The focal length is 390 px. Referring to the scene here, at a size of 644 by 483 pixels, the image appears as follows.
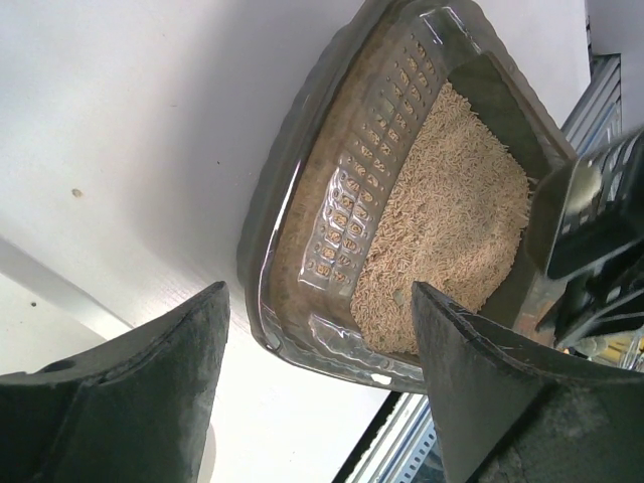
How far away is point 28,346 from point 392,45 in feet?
0.82

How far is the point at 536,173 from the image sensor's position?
1.325 ft

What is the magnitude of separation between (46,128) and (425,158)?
26.5 centimetres

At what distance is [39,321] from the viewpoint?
0.20 meters

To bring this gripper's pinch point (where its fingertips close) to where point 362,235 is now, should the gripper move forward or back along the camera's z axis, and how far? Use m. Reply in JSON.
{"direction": "forward", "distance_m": 0.087}

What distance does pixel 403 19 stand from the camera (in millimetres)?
216

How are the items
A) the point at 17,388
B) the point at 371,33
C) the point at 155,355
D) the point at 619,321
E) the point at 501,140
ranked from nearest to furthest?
the point at 17,388 < the point at 155,355 < the point at 371,33 < the point at 619,321 < the point at 501,140

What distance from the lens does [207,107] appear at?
0.752 feet

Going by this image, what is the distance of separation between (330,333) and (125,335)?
0.465 ft

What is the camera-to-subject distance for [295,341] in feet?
0.73

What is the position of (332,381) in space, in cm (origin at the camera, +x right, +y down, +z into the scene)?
(0.7, 12.8, 35.8)

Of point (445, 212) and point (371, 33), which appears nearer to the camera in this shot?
point (371, 33)

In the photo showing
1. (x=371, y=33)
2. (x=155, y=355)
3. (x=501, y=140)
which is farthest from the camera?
(x=501, y=140)

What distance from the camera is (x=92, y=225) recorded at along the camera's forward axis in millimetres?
205

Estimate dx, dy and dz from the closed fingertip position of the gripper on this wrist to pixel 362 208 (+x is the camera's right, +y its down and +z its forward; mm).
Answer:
(24, -38, 81)

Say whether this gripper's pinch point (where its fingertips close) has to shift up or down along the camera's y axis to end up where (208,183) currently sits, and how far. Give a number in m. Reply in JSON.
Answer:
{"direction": "up", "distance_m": 0.055}

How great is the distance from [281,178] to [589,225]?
0.742ft

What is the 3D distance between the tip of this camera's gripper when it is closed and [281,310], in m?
0.07

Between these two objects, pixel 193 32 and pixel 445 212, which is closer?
pixel 193 32

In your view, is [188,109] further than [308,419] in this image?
No

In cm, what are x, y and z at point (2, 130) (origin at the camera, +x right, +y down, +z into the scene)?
(-14.4, -5.0, 17.4)

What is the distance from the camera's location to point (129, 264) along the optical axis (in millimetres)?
222

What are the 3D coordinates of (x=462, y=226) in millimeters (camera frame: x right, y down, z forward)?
(138, -15, 394)

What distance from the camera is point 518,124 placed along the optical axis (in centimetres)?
33.1

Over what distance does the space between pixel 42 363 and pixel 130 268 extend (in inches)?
2.54

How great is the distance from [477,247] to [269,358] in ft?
0.83

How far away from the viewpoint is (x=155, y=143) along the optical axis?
0.707 ft
